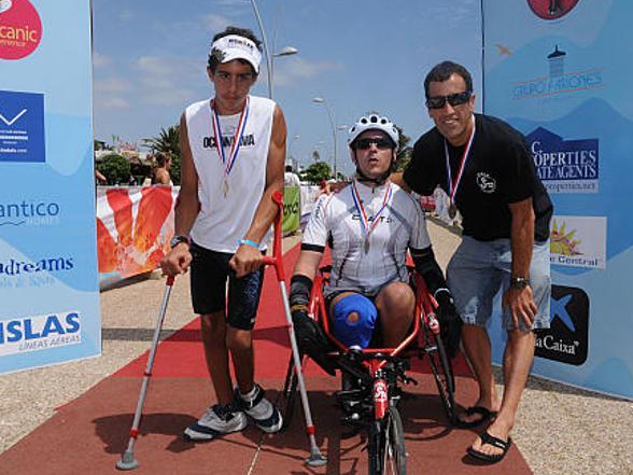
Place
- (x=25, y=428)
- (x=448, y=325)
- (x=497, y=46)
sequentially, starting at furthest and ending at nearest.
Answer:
(x=497, y=46) > (x=25, y=428) > (x=448, y=325)

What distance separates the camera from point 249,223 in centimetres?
316

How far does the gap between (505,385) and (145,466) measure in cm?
196

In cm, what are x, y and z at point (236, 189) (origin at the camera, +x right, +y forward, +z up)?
(-43, 313, 26)

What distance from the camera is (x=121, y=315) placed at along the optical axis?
6.92 metres

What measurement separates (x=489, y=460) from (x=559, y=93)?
244cm

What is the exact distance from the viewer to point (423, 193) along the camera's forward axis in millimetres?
3418

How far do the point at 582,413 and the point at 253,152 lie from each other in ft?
8.38

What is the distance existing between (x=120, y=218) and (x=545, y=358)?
6.44 meters

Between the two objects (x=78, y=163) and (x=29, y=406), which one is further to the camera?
(x=78, y=163)

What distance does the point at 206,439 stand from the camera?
10.8 ft

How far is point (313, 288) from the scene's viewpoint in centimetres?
305

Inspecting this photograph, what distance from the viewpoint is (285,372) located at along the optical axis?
463 centimetres

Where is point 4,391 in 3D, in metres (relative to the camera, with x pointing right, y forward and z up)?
(-2.20, 4.20, -1.08)

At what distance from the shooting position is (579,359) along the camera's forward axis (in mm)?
4015

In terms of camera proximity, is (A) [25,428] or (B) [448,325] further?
(A) [25,428]

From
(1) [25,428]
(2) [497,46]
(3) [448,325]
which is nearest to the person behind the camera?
(3) [448,325]

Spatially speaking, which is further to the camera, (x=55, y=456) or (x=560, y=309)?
(x=560, y=309)

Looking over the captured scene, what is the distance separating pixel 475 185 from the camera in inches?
124

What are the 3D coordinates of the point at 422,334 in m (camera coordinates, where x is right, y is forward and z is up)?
(0.56, 3.10, -0.51)

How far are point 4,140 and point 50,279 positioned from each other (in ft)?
3.73

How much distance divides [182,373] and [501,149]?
298cm

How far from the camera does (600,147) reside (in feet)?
12.3
